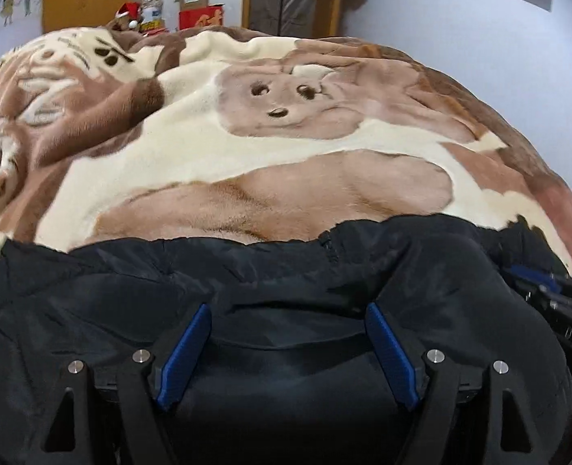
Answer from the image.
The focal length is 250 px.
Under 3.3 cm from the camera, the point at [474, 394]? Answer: no
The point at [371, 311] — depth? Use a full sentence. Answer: Looking through the camera, the point at [371, 311] is about 11 cm away.
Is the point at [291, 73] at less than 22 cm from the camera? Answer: no
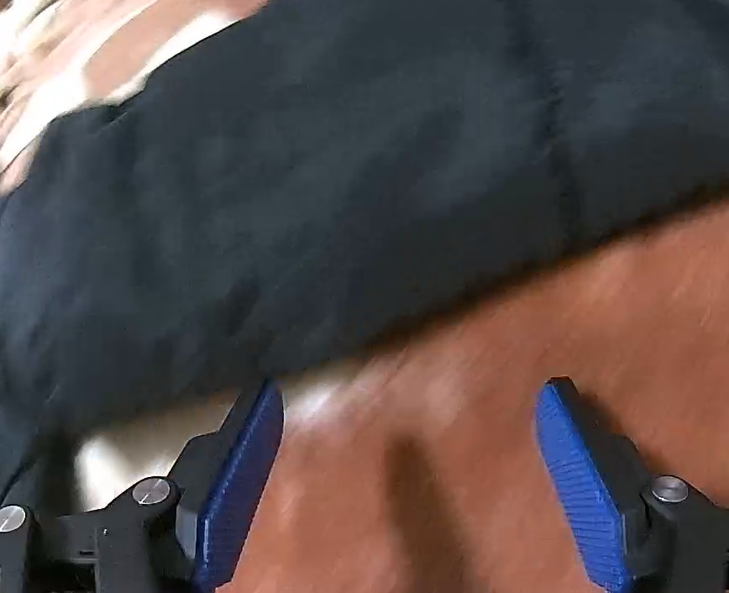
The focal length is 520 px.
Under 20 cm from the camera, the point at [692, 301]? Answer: yes
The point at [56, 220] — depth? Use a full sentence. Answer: Looking through the camera, the point at [56, 220] is about 18 cm away.
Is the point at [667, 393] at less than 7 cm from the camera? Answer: no
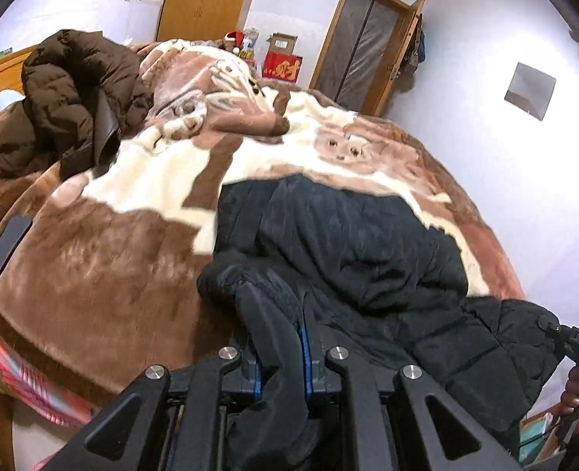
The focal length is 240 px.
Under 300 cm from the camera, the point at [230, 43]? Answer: yes
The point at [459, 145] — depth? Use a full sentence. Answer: Looking through the camera, the point at [459, 145] is about 144 cm away.
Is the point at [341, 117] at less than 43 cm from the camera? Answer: no
